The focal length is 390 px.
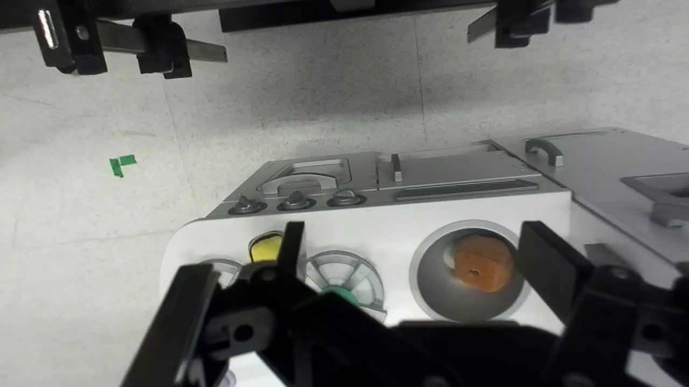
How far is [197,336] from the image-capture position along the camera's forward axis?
0.295ft

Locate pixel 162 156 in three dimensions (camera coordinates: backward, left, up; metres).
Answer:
(-1.027, 0.475, 0.100)

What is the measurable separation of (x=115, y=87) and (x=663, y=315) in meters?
1.137

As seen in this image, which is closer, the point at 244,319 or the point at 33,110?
the point at 244,319

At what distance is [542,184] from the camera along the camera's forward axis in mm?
527

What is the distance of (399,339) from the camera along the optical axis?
8.2cm

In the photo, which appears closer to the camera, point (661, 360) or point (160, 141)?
point (661, 360)

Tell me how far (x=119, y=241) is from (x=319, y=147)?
63.8 cm

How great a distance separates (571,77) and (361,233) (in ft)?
2.148

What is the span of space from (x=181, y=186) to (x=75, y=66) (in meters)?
0.858

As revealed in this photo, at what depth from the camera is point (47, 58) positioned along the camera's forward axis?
22.7 centimetres

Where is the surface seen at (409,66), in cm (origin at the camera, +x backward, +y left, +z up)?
(-90.3, -14.8, 29.2)

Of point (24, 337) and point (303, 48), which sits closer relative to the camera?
point (303, 48)

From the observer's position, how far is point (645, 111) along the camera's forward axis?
87.3cm

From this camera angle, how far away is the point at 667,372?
0.371 feet

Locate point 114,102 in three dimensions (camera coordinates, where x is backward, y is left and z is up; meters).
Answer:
(-0.997, 0.581, 0.231)

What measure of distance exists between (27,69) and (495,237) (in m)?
1.162

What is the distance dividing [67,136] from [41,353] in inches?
28.97

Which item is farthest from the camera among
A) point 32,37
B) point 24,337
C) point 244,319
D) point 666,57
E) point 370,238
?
point 24,337

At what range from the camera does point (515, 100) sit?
35.18 inches

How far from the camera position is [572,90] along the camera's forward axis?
2.871 feet

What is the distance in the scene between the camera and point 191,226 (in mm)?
563

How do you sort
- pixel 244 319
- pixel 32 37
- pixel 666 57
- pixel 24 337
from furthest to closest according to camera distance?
pixel 24 337 > pixel 32 37 > pixel 666 57 > pixel 244 319
